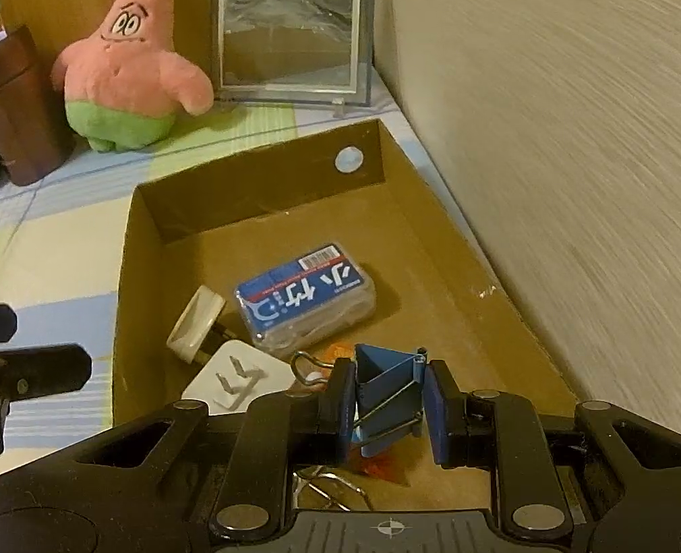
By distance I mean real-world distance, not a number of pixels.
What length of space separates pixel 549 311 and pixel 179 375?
0.236 metres

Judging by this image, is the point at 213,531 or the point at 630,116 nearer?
the point at 213,531

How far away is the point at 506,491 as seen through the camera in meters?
0.062

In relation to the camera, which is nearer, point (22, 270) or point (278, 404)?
point (278, 404)

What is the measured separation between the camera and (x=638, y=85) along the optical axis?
0.508 feet

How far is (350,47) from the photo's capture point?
513mm

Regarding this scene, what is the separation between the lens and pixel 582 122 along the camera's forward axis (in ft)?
0.667

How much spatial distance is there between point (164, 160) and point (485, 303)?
409 mm

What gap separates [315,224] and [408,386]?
29.0 cm

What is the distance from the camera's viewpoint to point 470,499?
9.59 inches

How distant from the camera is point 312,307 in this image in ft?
1.026

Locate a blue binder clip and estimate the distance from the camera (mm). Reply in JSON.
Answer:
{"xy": [387, 391], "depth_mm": 139}

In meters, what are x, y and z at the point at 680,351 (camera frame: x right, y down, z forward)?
(0.130, 0.031, 0.163)

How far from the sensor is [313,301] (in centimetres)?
31.5

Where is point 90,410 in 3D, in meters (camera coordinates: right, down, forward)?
(-0.178, 0.095, 0.318)

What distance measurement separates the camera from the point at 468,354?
30.7 centimetres

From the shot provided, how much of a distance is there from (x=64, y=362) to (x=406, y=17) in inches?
17.05

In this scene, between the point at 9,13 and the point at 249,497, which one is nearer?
the point at 249,497
